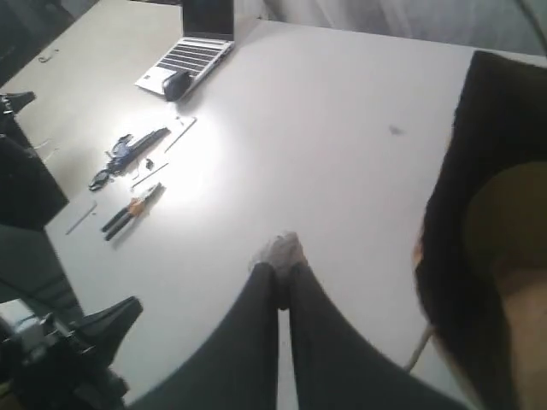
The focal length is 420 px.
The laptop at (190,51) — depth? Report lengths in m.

1.177m

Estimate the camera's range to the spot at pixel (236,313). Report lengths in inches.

3.5in

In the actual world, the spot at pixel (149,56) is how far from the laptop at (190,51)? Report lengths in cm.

21.2cm

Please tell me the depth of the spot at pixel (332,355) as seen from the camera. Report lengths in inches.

2.9in

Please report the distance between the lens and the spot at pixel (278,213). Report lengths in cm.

67.5cm

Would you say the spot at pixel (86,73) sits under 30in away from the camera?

nope

